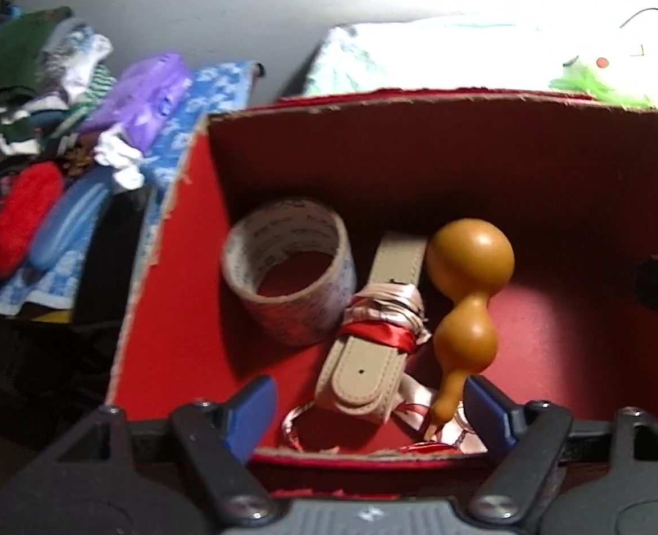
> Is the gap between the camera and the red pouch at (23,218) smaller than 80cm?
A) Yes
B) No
A)
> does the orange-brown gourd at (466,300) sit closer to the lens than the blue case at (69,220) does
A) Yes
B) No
A)
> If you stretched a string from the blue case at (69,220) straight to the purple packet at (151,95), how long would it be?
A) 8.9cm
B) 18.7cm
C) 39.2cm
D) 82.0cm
B)
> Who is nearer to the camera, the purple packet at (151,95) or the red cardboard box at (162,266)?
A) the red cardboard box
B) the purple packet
A)
